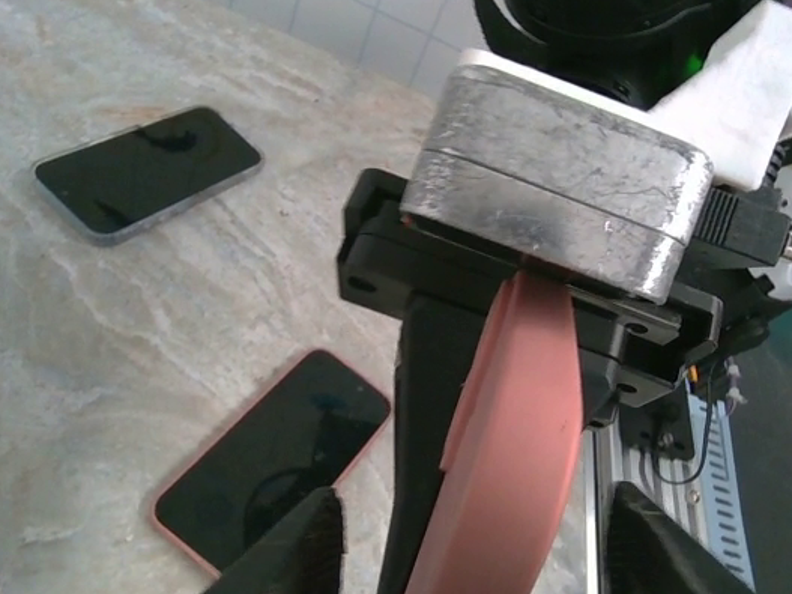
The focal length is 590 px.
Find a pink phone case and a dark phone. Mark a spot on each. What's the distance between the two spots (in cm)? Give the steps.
Pink phone case: pixel (499, 448), depth ≈ 6.2 cm
Dark phone: pixel (146, 172), depth ≈ 42.1 cm
Gap across the image ≈ 26.2 cm
Depth gap = 42.1 − 6.2 = 35.9 cm
Total distance = √(gap across the image² + depth gap²) = √(26.2² + 35.9²) = 44.4 cm
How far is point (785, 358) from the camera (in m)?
0.636
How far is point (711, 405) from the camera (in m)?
0.513
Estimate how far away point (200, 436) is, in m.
0.353
